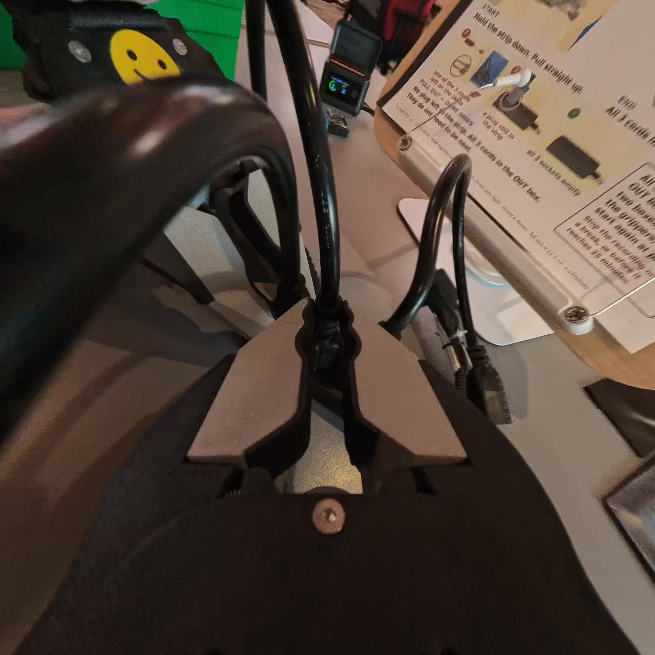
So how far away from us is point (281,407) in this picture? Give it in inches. 3.0 inches
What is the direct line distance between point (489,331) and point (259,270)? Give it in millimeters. 241 millimeters
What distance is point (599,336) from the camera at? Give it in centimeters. 19.3 centimeters
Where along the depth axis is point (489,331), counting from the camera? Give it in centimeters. 28.6 centimeters
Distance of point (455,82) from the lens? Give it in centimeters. 23.3 centimeters
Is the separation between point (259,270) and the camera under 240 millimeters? Yes
